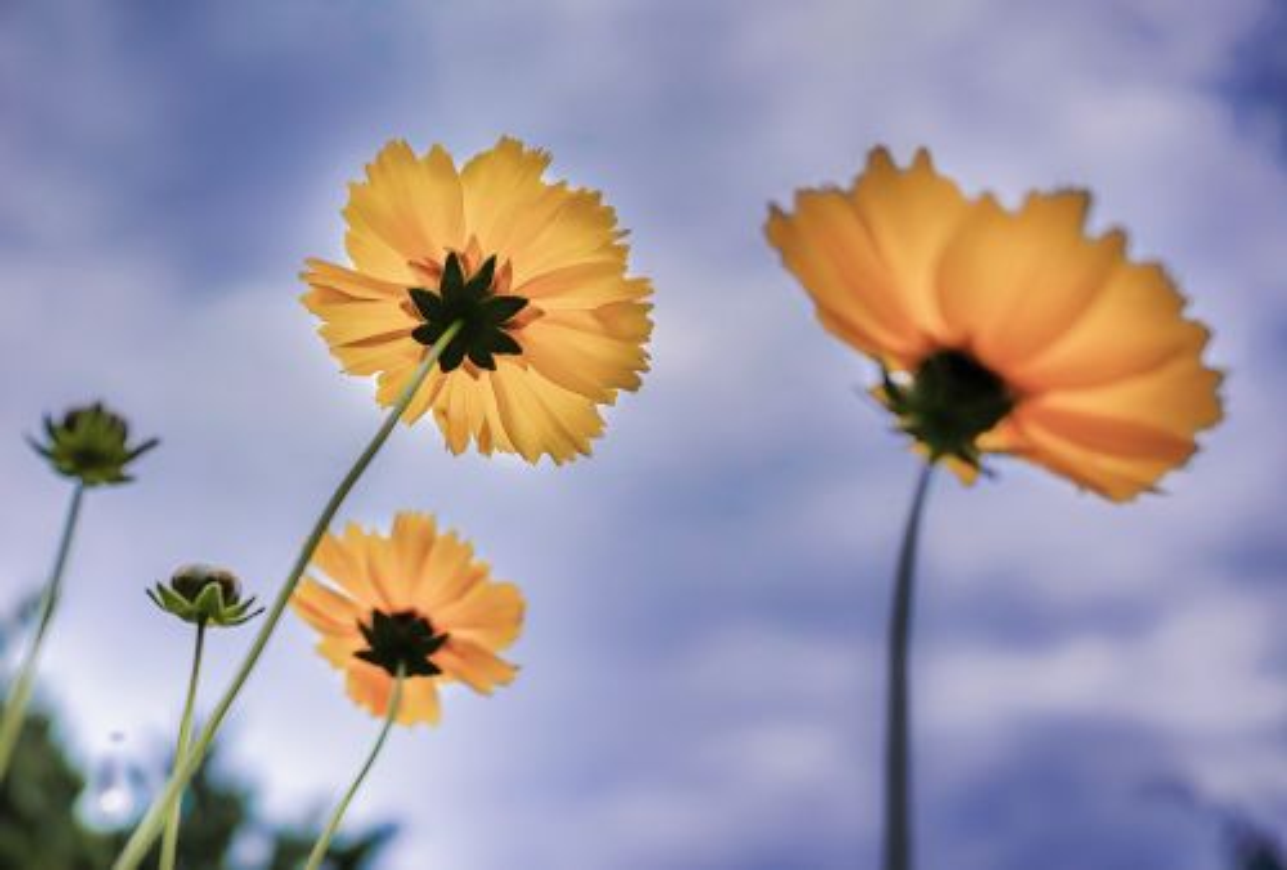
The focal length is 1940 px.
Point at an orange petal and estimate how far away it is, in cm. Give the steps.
Position in the image: (1115, 338)
Opposite edges: (1018, 384), (1182, 299)
Size in the image = √((1182 − 1018)² + (384 − 299)²) = 185 px
Actual size ≈ 2.0 cm
Distance from the camera = focal length × actual size / size in the image = 1940 × 2.0 / 185 = 21.0 cm
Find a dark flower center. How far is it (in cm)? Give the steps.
Position in the image: (951, 402)
Opposite edges: (889, 402), (1012, 405)
Size in the image = √((1012 − 889)² + (405 − 402)²) = 123 px
Actual size ≈ 1.3 cm
Distance from the camera = focal length × actual size / size in the image = 1940 × 1.3 / 123 = 20.5 cm
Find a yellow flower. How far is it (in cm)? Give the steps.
Position in the image: (1005, 325)
Opposite edges: (773, 212), (1200, 428)
Size in the image = √((1200 − 773)² + (428 − 212)²) = 479 px
Actual size ≈ 5.1 cm
Distance from the camera = focal length × actual size / size in the image = 1940 × 5.1 / 479 = 20.7 cm
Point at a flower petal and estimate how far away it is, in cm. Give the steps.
Position in the image: (405, 212)
Opposite edges: (377, 276), (436, 148)
Size in the image = √((436 − 377)² + (276 − 148)²) = 141 px
Actual size ≈ 2.1 cm
Distance from the camera = focal length × actual size / size in the image = 1940 × 2.1 / 141 = 28.9 cm
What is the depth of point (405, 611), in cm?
32.5
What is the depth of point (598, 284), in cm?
28.4
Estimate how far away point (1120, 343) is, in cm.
20.6
